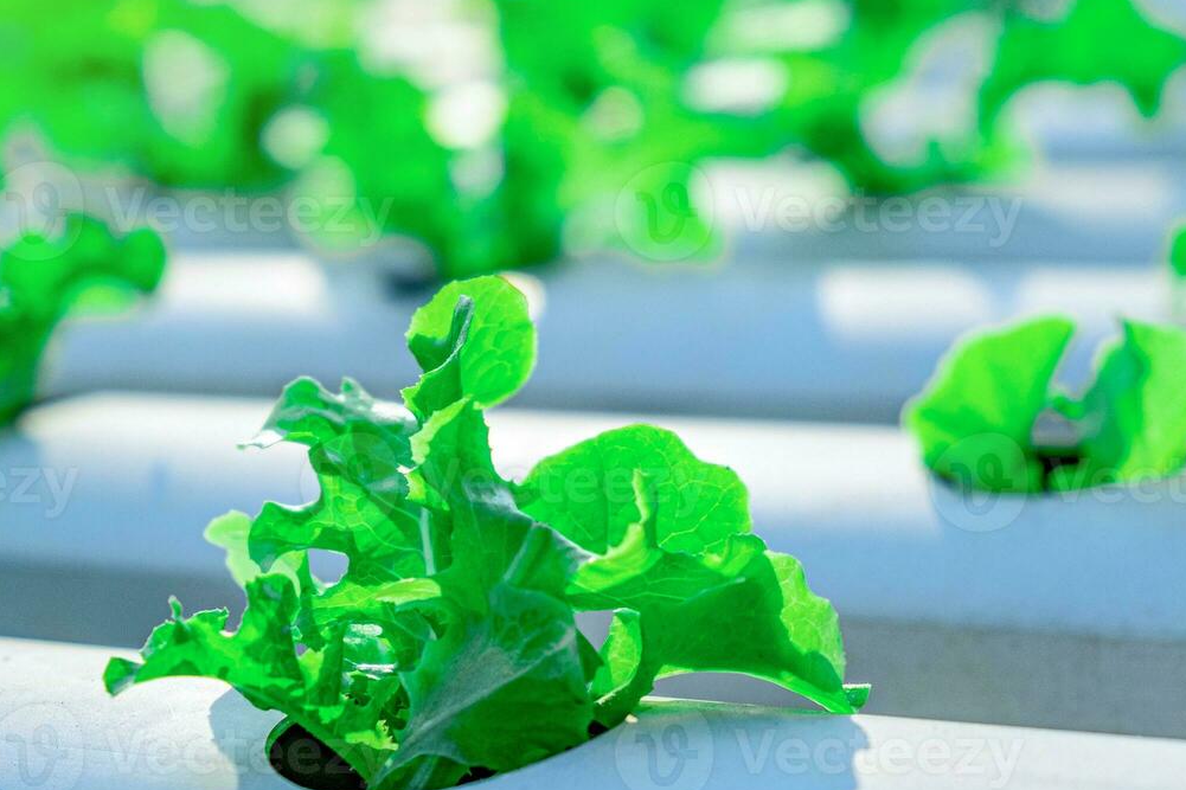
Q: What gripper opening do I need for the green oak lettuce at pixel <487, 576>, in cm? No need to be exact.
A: 9 cm.
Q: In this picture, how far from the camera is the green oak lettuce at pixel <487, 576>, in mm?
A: 421 mm.
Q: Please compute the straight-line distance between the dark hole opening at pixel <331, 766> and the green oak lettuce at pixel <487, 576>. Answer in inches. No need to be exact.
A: 2 in.
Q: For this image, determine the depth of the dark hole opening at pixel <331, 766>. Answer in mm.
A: 442 mm.
